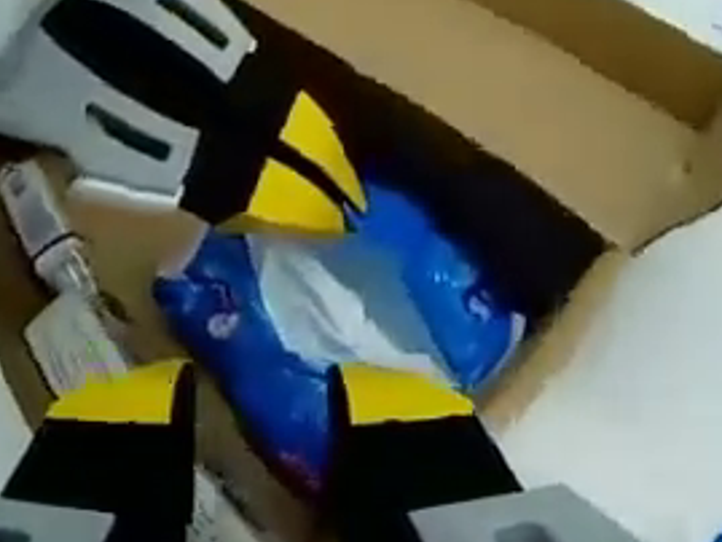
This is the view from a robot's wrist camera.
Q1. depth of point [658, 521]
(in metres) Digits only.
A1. 0.186

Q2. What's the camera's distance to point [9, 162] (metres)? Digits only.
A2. 0.268

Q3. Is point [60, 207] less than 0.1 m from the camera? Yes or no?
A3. No

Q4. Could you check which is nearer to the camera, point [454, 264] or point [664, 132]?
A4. point [454, 264]

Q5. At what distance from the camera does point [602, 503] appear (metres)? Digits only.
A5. 0.195

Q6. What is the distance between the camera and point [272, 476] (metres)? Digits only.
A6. 0.202

